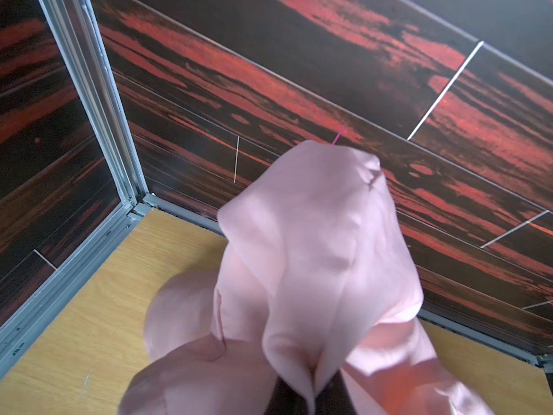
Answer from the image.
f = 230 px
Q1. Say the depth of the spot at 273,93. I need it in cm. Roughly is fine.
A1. Around 32cm.

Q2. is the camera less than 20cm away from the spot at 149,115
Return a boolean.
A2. false

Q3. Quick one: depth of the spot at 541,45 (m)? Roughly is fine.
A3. Somewhere near 0.18m.

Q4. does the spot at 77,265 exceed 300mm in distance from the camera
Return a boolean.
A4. true

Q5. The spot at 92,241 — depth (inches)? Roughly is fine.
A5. The spot at 92,241 sits about 22in away.

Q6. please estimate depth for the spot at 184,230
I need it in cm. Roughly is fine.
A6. Depth: 57cm.

